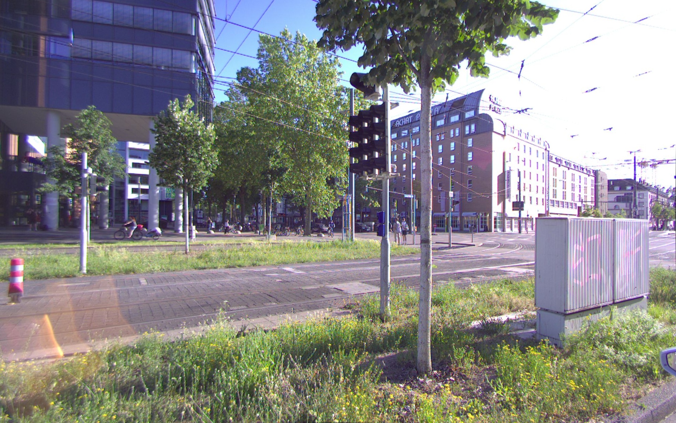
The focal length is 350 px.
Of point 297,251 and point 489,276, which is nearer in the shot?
point 489,276

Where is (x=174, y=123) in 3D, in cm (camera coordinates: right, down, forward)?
(-662, -349, 1385)

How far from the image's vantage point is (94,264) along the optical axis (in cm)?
1057

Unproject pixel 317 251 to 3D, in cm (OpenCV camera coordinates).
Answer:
(-112, 171, 1671)

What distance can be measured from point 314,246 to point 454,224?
63079 millimetres

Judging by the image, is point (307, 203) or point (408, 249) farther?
point (307, 203)

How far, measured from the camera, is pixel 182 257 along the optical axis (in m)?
12.9

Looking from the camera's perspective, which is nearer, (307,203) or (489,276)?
(489,276)

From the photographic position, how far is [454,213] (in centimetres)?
7581

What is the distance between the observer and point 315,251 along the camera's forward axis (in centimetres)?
1674

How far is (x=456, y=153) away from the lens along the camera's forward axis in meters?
75.3

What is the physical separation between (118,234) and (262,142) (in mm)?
13129

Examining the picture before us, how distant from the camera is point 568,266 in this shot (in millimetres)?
4107

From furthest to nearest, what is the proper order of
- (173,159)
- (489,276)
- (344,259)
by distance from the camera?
(173,159) > (344,259) > (489,276)

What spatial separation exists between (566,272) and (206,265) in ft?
34.6

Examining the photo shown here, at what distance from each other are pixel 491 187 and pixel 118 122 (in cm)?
6280

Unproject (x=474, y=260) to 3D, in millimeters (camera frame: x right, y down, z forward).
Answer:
(5431, 1812, 14087)

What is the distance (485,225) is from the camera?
2782 inches

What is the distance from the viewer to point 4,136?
35.0 m

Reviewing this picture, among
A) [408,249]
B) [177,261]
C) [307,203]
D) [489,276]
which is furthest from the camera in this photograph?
[307,203]

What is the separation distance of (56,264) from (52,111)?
82.1ft

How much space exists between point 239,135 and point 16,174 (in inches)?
728

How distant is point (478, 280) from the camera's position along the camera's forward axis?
9.05 metres
